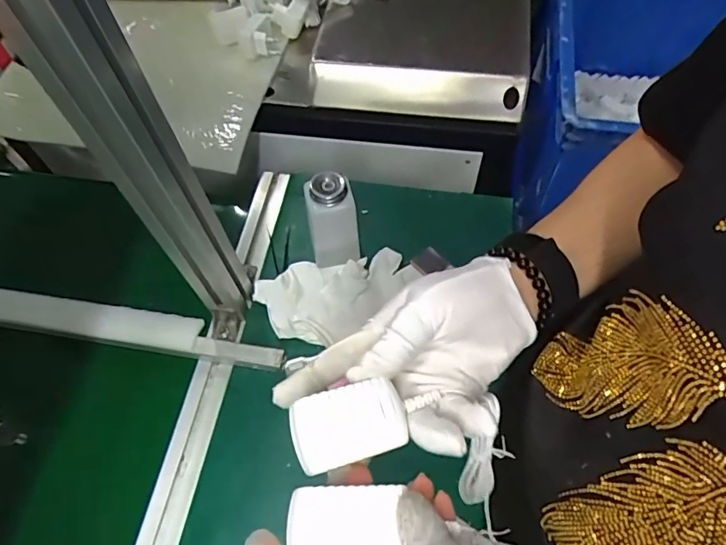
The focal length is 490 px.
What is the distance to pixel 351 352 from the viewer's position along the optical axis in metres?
0.30

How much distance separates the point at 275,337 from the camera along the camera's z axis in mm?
556

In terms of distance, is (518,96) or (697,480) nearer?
(697,480)

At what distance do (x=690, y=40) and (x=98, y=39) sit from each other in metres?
1.08

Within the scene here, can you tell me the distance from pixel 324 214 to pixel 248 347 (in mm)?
167

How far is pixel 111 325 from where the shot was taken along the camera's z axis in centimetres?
54.5

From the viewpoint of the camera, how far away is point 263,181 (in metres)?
0.67

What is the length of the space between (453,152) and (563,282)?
447 mm

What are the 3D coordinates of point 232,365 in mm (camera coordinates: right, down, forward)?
(-143, 102, 542)

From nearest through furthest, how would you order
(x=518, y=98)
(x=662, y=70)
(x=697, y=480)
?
1. (x=697, y=480)
2. (x=518, y=98)
3. (x=662, y=70)

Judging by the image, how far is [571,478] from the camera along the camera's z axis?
26.6 centimetres

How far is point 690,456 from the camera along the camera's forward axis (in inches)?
7.92

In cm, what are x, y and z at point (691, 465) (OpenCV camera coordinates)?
(13.4, 7.9, 20.0)

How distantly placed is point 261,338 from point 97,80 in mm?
348

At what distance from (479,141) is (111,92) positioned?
519 millimetres

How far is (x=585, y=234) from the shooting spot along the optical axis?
33.0cm

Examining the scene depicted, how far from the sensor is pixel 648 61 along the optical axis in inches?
37.66

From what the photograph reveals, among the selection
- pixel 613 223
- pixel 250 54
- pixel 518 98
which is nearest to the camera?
pixel 613 223

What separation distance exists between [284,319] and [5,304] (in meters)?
0.32

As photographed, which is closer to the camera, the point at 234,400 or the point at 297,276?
the point at 234,400

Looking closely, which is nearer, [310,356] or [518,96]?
[310,356]

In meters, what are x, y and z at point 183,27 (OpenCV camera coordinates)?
(-0.278, -0.378, 0.761)

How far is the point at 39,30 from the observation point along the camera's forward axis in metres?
0.25
